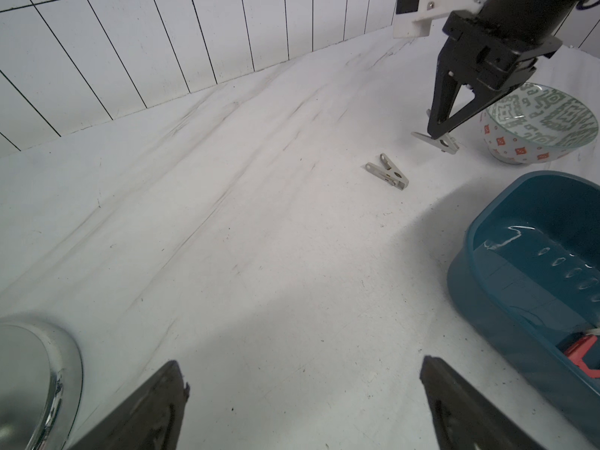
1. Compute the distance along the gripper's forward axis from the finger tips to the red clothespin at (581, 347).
8.2 centimetres.
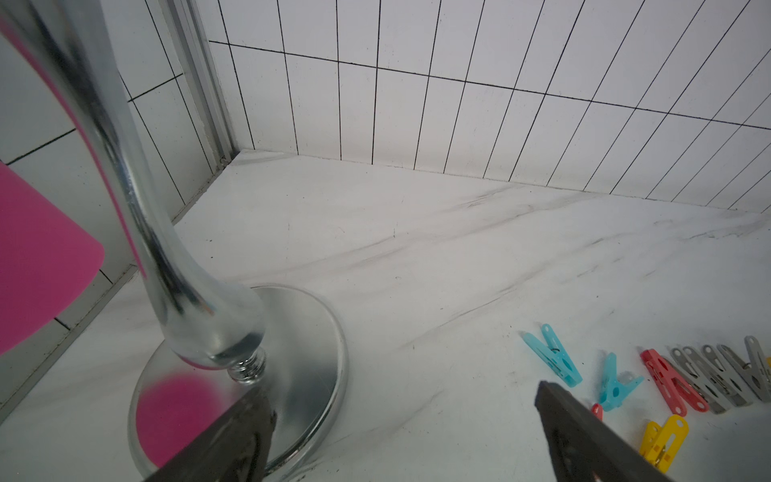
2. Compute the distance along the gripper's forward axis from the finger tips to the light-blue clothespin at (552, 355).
12.0 centimetres.
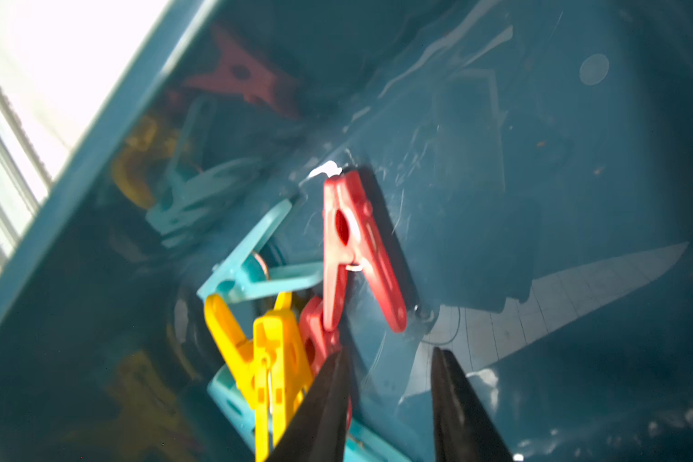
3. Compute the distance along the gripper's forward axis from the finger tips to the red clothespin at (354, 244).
2.5 centimetres.
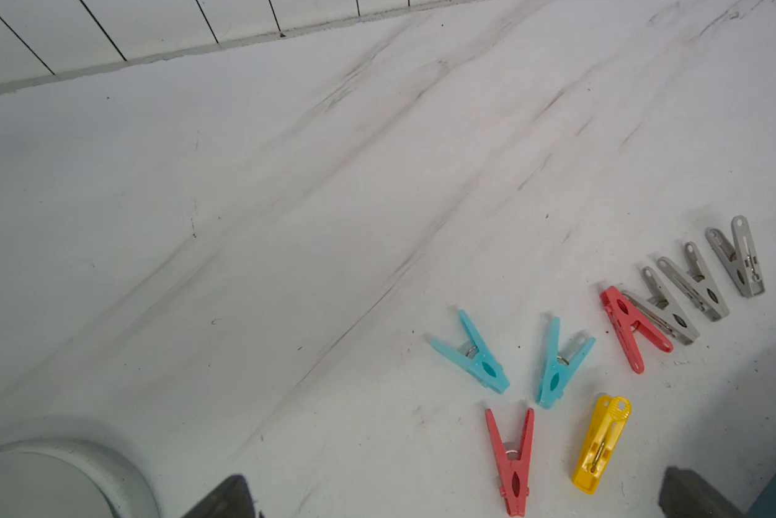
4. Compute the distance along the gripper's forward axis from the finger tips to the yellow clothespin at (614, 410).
11.8 centimetres.
